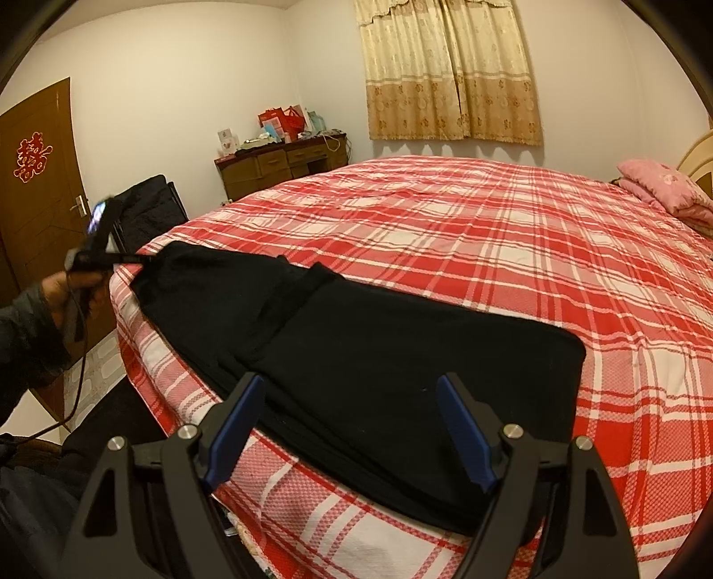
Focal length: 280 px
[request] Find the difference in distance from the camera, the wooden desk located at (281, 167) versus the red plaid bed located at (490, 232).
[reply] Looks like 1.552 m.
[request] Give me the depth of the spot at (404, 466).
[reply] 0.120 m or so.
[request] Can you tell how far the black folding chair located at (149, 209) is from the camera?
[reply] Maybe 1.485 m.
